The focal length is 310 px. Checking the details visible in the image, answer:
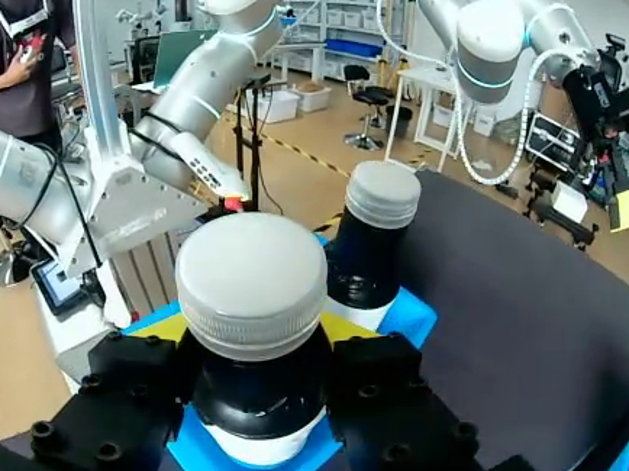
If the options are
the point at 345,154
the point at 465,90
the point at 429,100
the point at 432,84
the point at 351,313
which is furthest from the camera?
the point at 429,100

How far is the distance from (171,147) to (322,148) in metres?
2.000

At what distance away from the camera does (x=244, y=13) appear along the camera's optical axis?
0.415 m

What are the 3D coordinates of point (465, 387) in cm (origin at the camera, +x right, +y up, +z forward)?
(16.8, -16.6, 27.3)

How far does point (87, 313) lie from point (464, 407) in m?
0.911

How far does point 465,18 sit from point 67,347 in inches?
43.97

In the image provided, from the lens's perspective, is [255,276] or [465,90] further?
[465,90]

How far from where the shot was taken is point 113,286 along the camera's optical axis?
404 millimetres

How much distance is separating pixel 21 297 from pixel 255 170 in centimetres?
134.6

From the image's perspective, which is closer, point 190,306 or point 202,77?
point 190,306

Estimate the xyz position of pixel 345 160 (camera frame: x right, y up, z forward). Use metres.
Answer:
(0.239, 0.554, 2.228)

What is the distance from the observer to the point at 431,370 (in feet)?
0.948

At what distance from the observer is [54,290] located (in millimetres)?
666

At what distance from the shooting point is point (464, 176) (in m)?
2.331

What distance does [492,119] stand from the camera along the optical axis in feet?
10.516

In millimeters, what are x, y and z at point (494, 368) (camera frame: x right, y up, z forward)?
(215, -159, 289)

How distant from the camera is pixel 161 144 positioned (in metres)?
0.435

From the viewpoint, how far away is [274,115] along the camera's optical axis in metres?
2.676

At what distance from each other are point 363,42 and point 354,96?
2.124m

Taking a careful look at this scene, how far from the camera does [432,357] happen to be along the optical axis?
0.302 meters

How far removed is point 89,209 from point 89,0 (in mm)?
300

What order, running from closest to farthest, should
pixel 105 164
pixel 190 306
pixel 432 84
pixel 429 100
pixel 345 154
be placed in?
pixel 190 306
pixel 105 164
pixel 432 84
pixel 345 154
pixel 429 100
